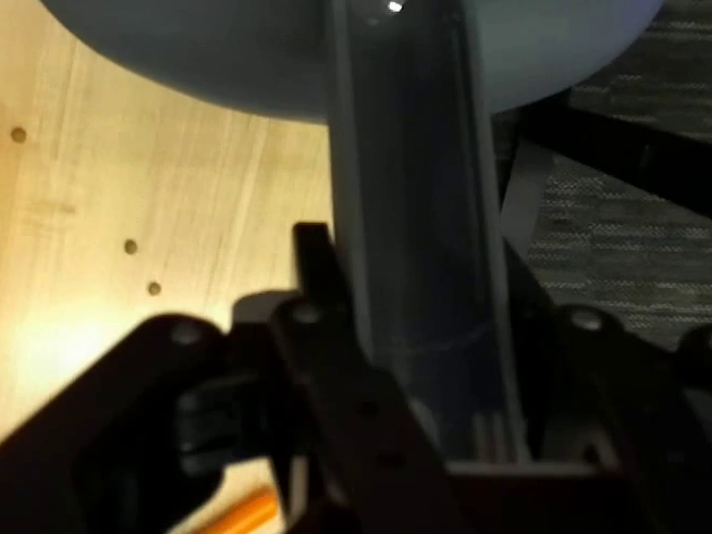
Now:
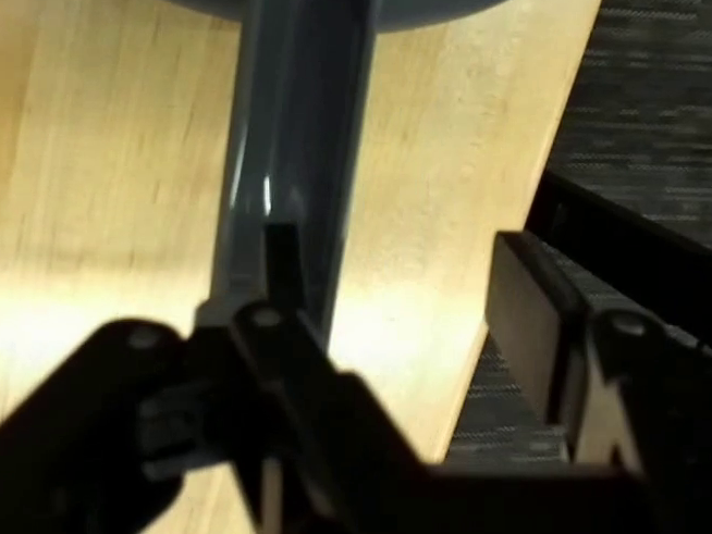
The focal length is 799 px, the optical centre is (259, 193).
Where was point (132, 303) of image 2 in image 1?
hidden
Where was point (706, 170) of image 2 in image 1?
out of view
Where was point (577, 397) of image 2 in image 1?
on the gripper
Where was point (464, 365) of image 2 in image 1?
hidden
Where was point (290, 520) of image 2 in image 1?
on the gripper
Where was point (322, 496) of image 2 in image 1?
on the gripper
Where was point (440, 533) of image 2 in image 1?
on the gripper
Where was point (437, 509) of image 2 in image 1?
on the gripper
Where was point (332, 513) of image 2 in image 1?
on the gripper
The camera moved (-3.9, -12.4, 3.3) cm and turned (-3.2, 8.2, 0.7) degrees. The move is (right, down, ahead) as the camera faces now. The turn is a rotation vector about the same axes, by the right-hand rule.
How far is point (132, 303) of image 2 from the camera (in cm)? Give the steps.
Same point in image 1: hidden, so can't triangulate
Depth ≈ 29.1 cm
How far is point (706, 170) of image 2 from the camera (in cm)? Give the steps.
Same point in image 1: out of view, so can't triangulate
Depth ≈ 148.4 cm
